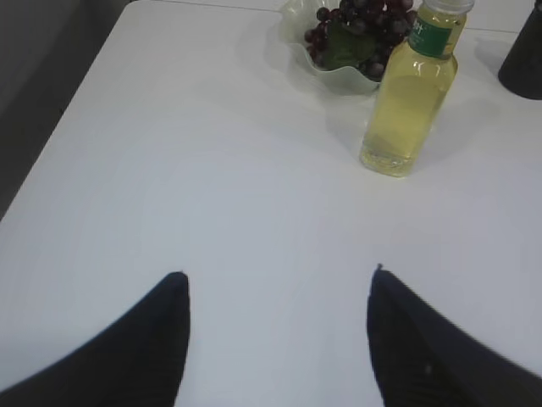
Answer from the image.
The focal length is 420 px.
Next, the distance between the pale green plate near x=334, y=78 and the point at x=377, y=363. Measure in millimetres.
460 mm
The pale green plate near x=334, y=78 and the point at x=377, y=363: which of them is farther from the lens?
the pale green plate near x=334, y=78
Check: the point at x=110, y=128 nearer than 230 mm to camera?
no
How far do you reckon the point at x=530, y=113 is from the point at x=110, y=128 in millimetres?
532 mm
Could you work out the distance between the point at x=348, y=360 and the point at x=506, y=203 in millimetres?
251 mm
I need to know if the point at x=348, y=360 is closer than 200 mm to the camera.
no
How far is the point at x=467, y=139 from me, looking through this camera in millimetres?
512 mm
